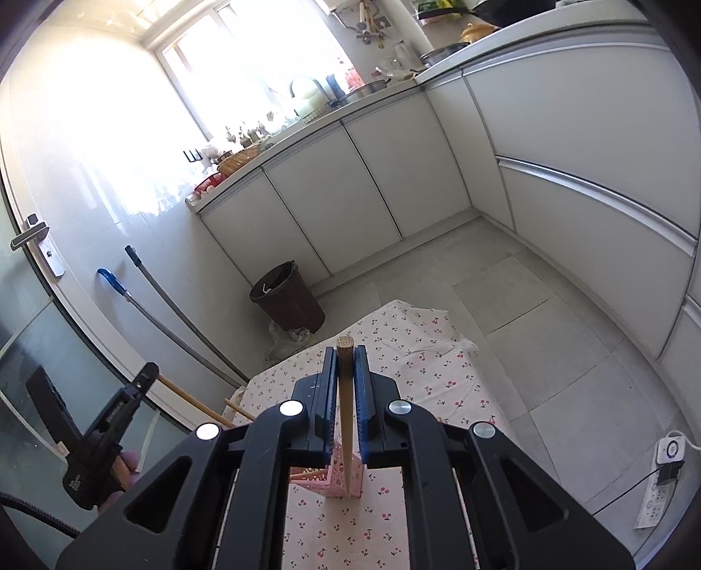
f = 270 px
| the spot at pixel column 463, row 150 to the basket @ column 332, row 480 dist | 116.4 cm |
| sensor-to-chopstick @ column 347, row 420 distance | 13.0 cm |
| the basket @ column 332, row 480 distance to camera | 28.9 cm |
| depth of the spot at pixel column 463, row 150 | 93.4 cm |
